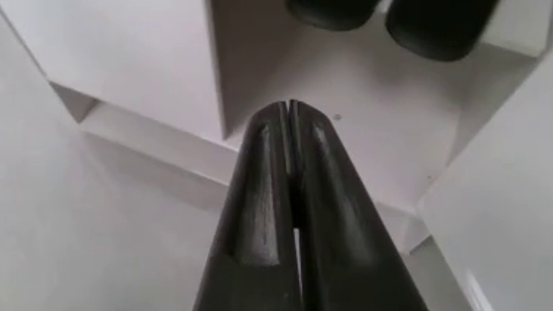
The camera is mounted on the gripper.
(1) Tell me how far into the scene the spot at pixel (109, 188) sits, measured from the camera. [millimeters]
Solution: roughly 823 mm
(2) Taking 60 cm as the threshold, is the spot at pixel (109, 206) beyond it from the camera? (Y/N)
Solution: Y
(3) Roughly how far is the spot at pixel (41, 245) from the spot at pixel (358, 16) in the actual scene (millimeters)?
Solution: roughly 657 mm
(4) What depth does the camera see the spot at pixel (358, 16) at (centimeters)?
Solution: roughly 41.8 cm
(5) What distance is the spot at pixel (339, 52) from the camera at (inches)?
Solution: roughly 27.4 in
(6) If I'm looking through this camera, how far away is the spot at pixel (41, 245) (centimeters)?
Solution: roughly 78.9 cm
